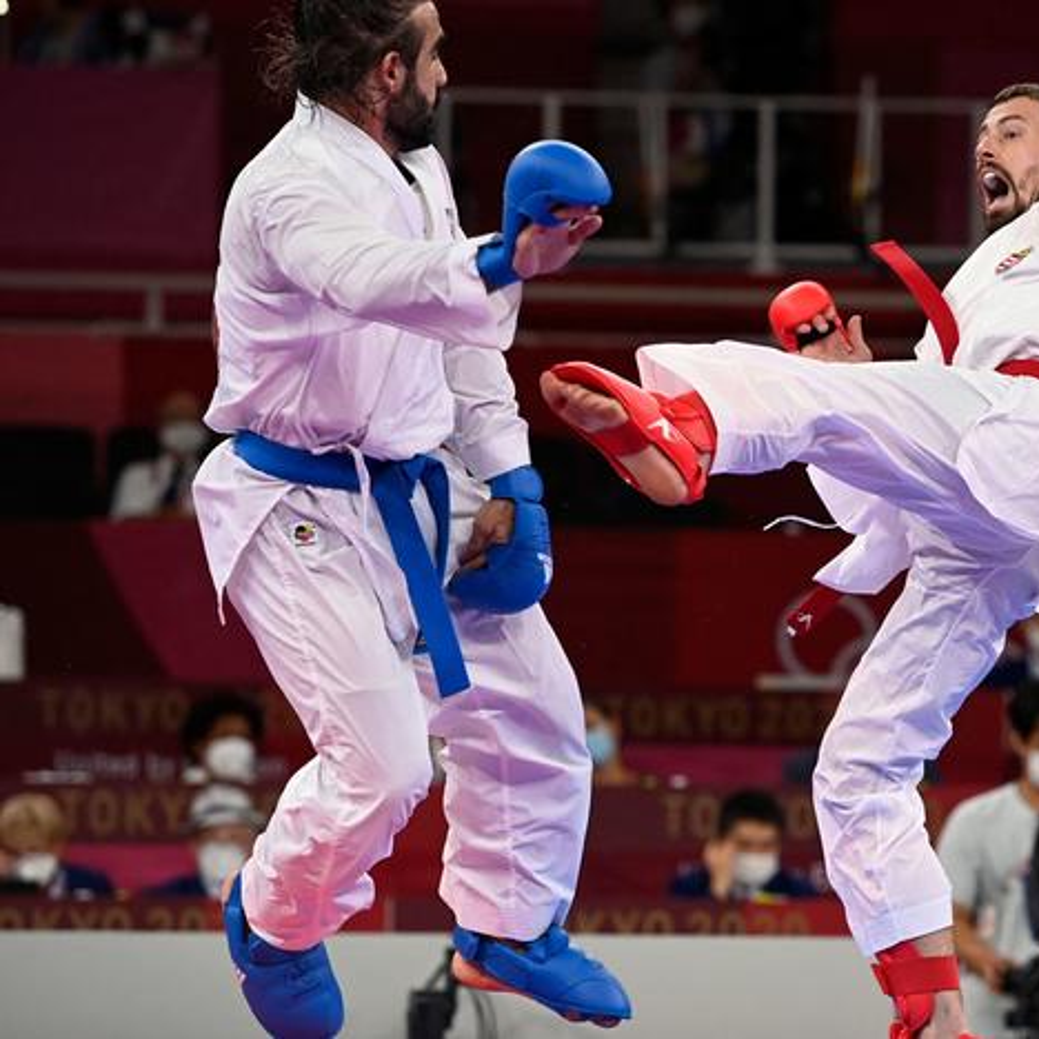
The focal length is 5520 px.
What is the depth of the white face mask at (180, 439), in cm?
1930.9
